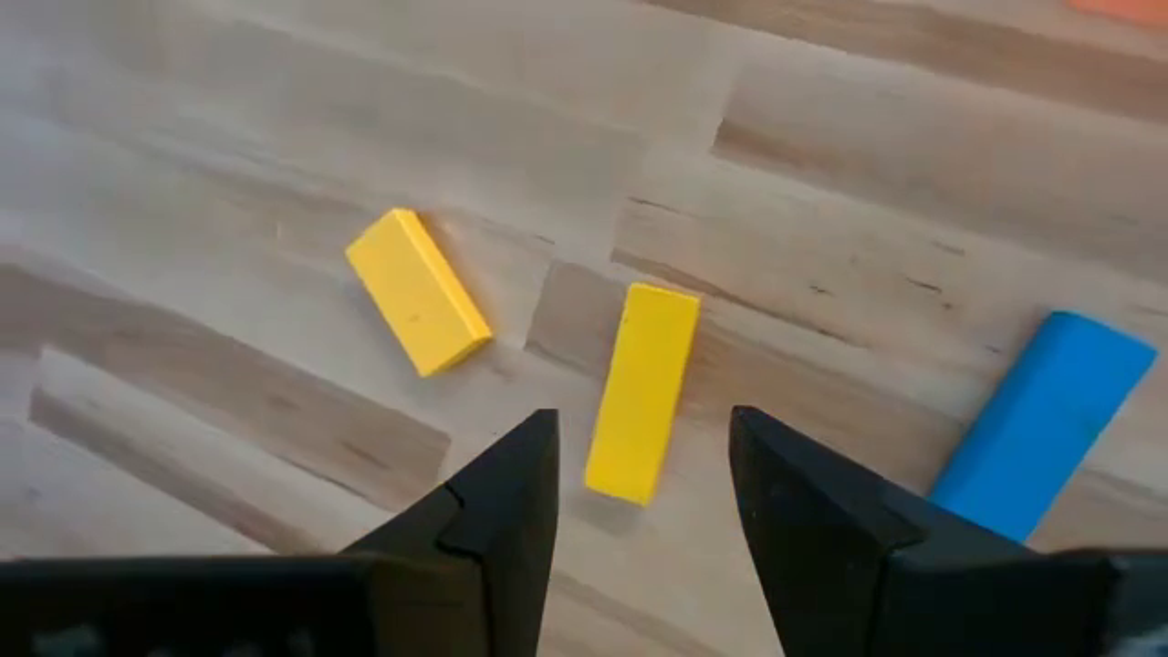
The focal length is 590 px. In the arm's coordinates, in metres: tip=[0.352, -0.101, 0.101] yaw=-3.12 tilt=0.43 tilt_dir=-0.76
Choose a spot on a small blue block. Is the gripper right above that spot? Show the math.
Small blue block: pixel (1081, 365)
Spot straight below the gripper: (721, 364)
Offset right in the image ≈ 0.105 m
Offset up in the image ≈ 0.004 m
Image right, in the arm's axes = (cos(yaw), sin(yaw)) = (cos(-3.12), sin(-3.12)) = (-1.000, -0.022)
Image up, in the arm's axes = (-sin(yaw), cos(yaw)) = (0.022, -1.000)
Move = offset right * image right + offset up * image up = 0.105 * (-1.000, -0.022) + 0.004 * (0.022, -1.000) = (-0.105, -0.006) m
Goal = tip + move = (0.352, -0.101) + (-0.105, -0.006) = (0.247, -0.107) m
Distance to move = sqrt((-0.105)^2 + (-0.006)^2) = 0.105 m
Lined up (within 0.02 m)? 0.105 >= 0.02, so no
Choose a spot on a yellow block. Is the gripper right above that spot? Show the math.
Yellow block: pixel (424, 302)
Spot straight below the gripper: (721, 364)
Offset right in the image ≈ -0.110 m
Offset up in the image ≈ 0.022 m
Image right, in the arm's axes = (cos(yaw), sin(yaw)) = (cos(-3.12), sin(-3.12)) = (-1.000, -0.022)
Image up, in the arm's axes = (-sin(yaw), cos(yaw)) = (0.022, -1.000)
Move = offset right * image right + offset up * image up = -0.110 * (-1.000, -0.022) + 0.022 * (0.022, -1.000) = (0.110, -0.020) m
Goal = tip + move = (0.352, -0.101) + (0.110, -0.020) = (0.462, -0.121) m
Distance to move = sqrt(0.110^2 + (-0.020)^2) = 0.112 m
Lined up (within 0.02 m)? 0.112 >= 0.02, so no
